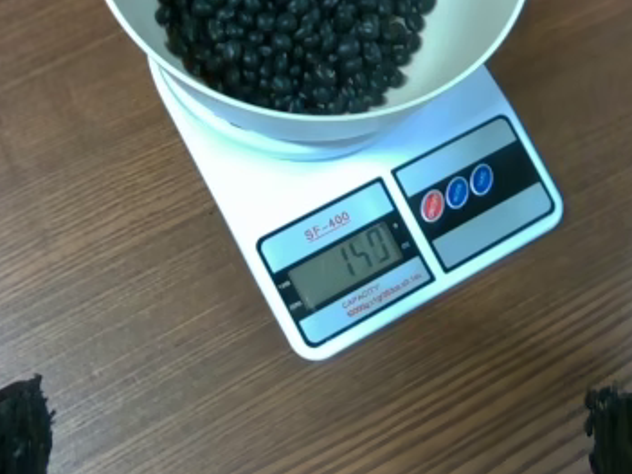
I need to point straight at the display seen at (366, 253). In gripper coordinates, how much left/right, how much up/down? Right 0.6 inches / down 2.6 inches
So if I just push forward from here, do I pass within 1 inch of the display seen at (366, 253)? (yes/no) No
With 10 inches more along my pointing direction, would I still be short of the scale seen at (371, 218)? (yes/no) No
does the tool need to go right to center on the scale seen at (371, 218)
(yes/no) Yes
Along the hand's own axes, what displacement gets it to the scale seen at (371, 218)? Right 0.7 inches / down 2.1 inches / forward 6.9 inches
